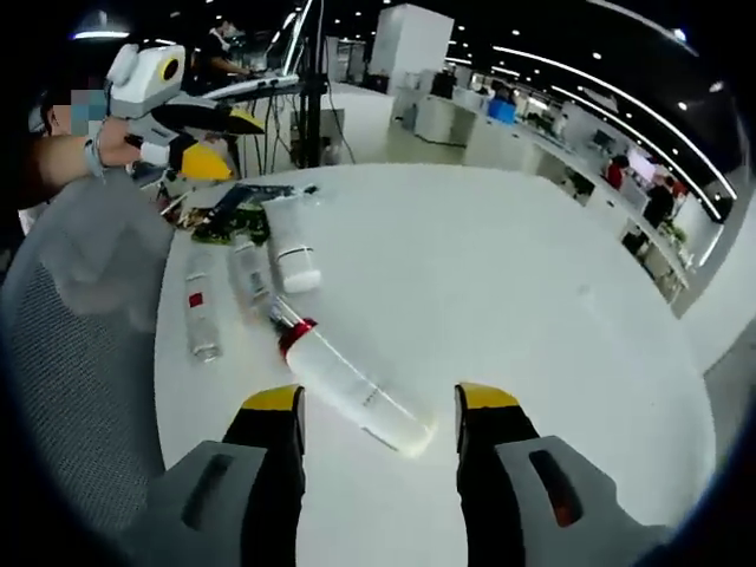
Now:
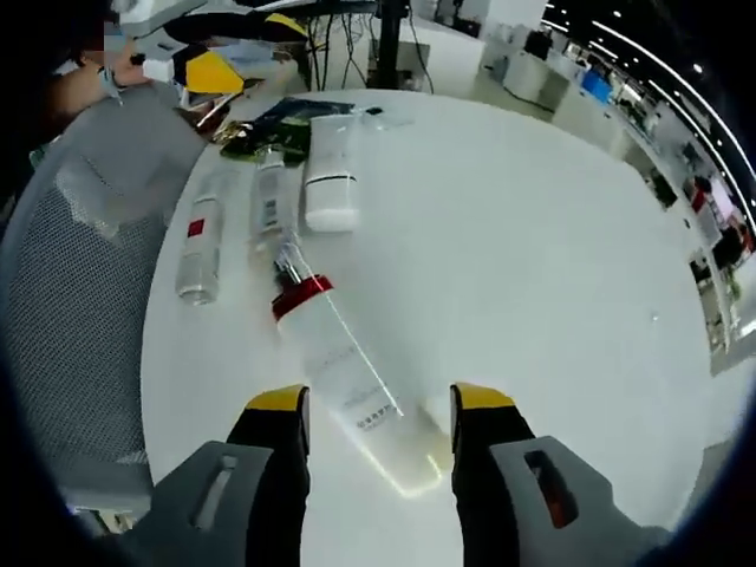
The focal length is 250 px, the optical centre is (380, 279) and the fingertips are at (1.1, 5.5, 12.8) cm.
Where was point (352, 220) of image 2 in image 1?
[317, 279]
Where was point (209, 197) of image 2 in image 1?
[199, 275]
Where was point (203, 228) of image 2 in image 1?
[203, 299]
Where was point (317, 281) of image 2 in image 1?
[305, 323]
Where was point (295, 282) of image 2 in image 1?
[289, 327]
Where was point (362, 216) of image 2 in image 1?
[323, 275]
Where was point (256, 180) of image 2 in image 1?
[235, 258]
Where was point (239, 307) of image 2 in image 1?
[247, 356]
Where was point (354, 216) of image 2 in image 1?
[318, 276]
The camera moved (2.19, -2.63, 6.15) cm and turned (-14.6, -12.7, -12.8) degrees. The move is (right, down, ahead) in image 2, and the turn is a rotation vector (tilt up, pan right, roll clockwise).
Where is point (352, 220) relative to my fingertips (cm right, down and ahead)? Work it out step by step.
In image 1: (317, 279)
Lens distortion: small
Without the rotation = (317, 279) rotated by (14.6, 12.7, 12.8) degrees = (381, 207)
Parallax in x = 381 - 352 = 29 px
Pixels from centre = 381 - 380 = 1 px
Depth = (focal length · move right - pixels from centre · move ahead) / parallax = (250 · 2.19 - 1 · 6.15) / 29 = (547.5 - 6.15) / 29 = 541.35 / 29 = 18.7 cm
Right of the camera = (x - centre x) · depth / focal length = (352 - 380) · 18.7 / 250 = -2.1 cm
Down from the camera = (y - centre y) · depth / focal length = (220 - 279) · 18.7 / 250 = -4.4 cm
From the fingertips = (right, down, depth) - fingertips = (-2.1, -4.4, 18.7) - (1.1, 5.5, 12.8) = (-3.2, -9.9, 5.9) cm
Between the fingers? no
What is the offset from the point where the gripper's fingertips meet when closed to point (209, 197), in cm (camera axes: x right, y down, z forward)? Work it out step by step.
In image 1: (199, 275)
Lens distortion: noticeable, but triangulation still works here
Without the rotation = (199, 275) rotated by (14.6, 12.7, 12.8) degrees = (277, 182)
Parallax in x = 277 - 209 = 68 px
Pixels from centre = 277 - 380 = -103 px
Depth = (focal length · move right - pixels from centre · move ahead) / parallax = (250 · 2.19 - (-103) · 6.15) / 68 = (547.5 - (-633.45)) / 68 = 1180.95 / 68 = 17.4 cm
Right of the camera ≈ -15.0 cm
Down from the camera ≈ -7.2 cm
From the fingertips = (right, down, depth) - fingertips = (-15.0, -7.2, 17.4) - (1.1, 5.5, 12.8) = (-16.1, -12.7, 4.6) cm
Between the fingers? no
